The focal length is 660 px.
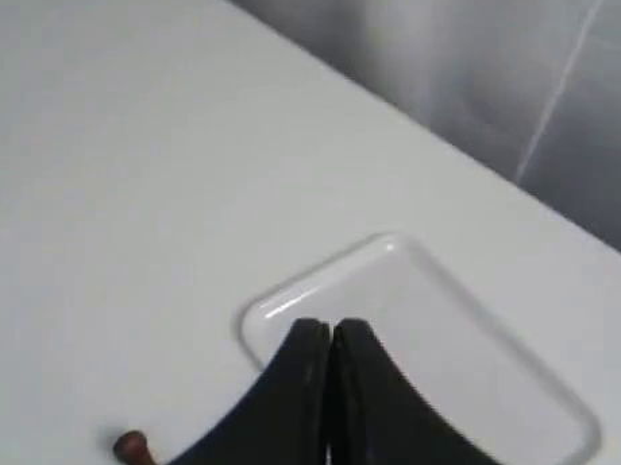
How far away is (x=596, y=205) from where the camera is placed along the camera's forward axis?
738mm

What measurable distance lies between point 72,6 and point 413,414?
92.9 cm

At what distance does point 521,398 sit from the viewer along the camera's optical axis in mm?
535

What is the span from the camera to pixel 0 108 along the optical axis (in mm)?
748

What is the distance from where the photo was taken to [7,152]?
27.65 inches

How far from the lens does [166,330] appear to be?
0.568 meters

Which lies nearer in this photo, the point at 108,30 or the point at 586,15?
the point at 586,15

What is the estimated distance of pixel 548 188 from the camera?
0.773 meters

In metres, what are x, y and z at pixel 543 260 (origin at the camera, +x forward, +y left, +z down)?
(0.628, -0.220, 0.027)

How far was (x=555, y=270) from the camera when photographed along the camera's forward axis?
0.621m

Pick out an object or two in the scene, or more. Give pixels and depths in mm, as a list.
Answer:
- tray (458,338): 570 mm
- knob (131,449): 475 mm

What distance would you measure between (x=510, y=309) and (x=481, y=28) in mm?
319

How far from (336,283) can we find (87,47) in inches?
18.35

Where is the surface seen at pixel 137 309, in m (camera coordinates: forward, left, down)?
(0.581, 0.150, 0.066)

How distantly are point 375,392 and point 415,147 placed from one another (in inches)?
25.95

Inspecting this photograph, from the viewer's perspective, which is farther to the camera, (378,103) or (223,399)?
(378,103)

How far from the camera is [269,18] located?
995 mm
